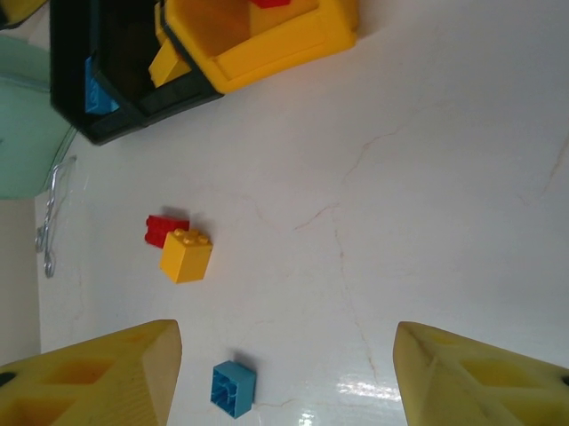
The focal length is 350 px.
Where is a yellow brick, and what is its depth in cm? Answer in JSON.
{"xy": [187, 252], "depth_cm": 31.3}
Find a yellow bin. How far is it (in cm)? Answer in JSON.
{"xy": [268, 37], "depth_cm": 23.3}
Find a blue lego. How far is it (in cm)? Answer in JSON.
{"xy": [234, 381], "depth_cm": 28.2}
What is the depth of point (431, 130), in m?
0.21
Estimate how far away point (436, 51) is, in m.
0.21
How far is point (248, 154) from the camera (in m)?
0.31
